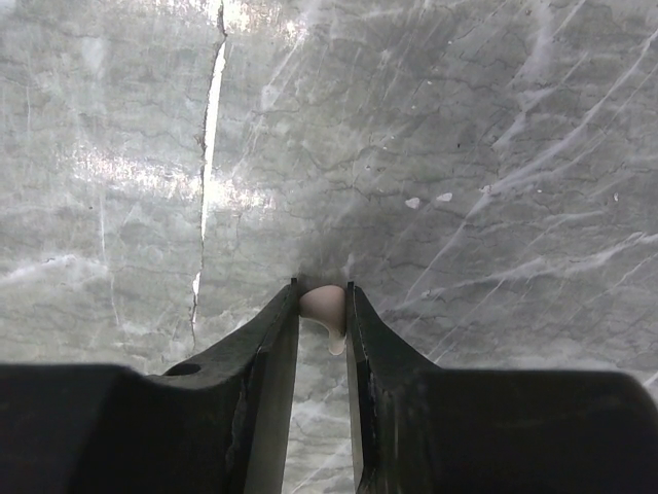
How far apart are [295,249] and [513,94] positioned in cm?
8.6

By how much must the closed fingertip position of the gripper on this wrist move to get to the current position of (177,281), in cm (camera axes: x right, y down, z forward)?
(-5.5, -0.5, 0.3)

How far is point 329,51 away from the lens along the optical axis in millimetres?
118

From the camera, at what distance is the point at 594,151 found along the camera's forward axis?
126mm

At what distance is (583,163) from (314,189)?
87 mm

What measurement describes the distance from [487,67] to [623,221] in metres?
0.07

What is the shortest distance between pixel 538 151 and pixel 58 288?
0.18m

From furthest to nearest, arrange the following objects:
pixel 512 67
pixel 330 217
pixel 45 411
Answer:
pixel 330 217 → pixel 512 67 → pixel 45 411

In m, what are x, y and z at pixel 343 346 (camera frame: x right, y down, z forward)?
(0.003, 0.039, 0.157)

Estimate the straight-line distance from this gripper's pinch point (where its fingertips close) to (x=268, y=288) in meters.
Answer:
0.02

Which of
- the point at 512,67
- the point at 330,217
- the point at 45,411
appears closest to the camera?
the point at 45,411

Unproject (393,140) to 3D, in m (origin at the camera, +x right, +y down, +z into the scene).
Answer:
(0.018, -0.033, 0.128)

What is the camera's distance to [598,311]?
150 mm

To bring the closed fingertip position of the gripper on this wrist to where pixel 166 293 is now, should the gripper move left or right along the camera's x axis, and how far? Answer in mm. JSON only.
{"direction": "left", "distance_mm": 60}

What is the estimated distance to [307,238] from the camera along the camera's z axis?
0.14 metres

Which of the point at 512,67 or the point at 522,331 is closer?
the point at 512,67

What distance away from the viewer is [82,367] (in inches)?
1.35

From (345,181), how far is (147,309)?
0.09 m

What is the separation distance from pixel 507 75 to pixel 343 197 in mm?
61

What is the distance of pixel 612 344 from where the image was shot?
155mm

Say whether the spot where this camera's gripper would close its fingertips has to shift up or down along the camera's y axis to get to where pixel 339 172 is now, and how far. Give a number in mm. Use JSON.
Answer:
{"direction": "up", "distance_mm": 42}

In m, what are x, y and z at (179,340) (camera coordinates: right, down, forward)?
(-0.064, 0.039, 0.163)

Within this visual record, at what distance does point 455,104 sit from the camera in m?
0.12

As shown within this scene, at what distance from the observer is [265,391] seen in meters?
0.07

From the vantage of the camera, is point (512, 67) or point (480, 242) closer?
point (512, 67)

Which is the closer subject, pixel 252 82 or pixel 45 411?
pixel 45 411

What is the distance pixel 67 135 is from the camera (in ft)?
0.43
